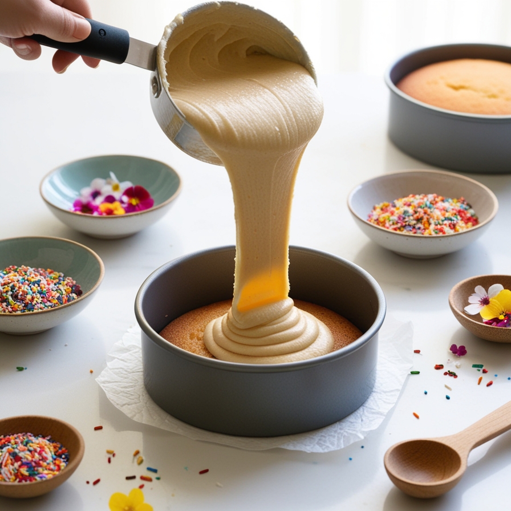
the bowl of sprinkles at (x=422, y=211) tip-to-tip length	4.6 inches
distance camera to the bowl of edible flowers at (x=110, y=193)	36.5 inches
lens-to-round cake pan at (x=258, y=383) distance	26.6 inches
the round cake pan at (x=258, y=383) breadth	5.7 inches
